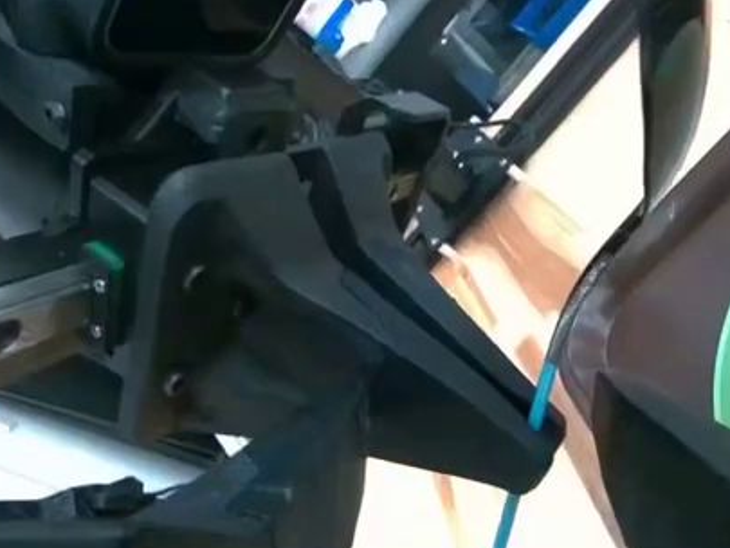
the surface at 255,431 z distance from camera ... 12.4 centimeters.
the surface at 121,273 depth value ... 11.2 centimeters.
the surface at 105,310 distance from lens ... 11.2 centimeters.
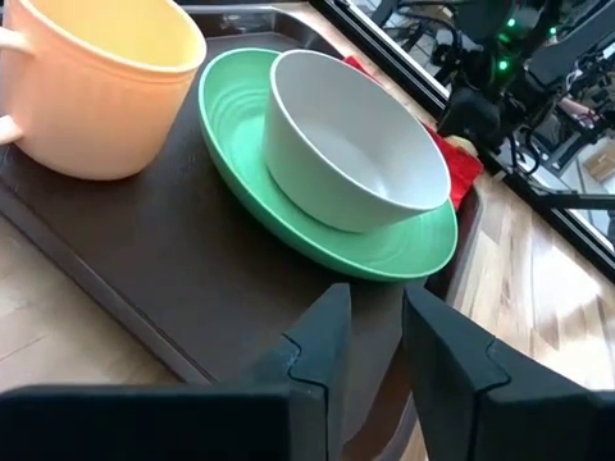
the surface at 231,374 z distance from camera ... 23.0 centimeters.
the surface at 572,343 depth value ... 45.6 centimeters.
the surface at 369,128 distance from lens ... 40.7 centimeters.
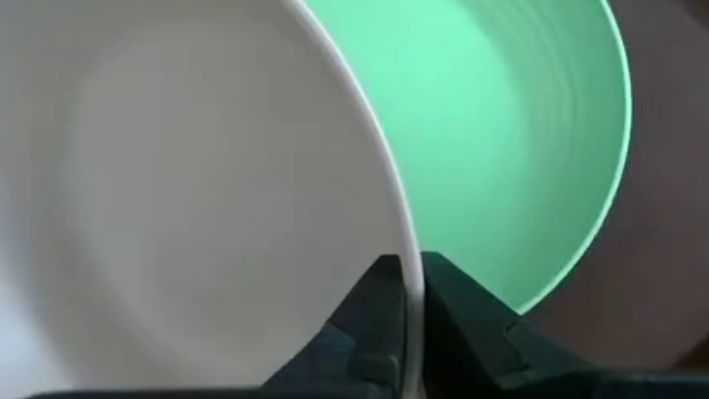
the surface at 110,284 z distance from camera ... 17.0 centimeters.
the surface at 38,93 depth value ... 15.1 centimeters.
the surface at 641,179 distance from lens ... 26.7 centimeters.
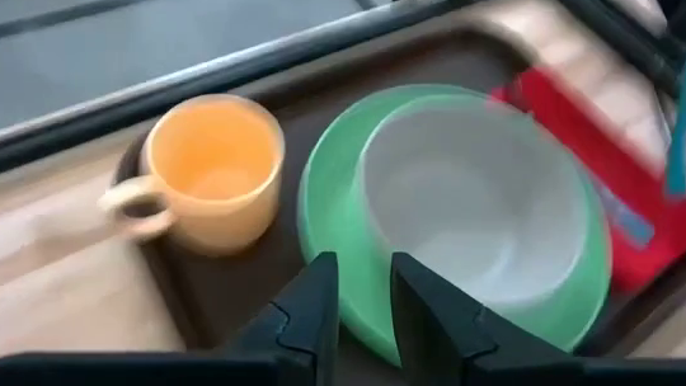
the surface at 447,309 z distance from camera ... 7.4 centimeters.
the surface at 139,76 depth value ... 148.7 centimeters.
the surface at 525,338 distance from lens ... 6.4 centimeters.
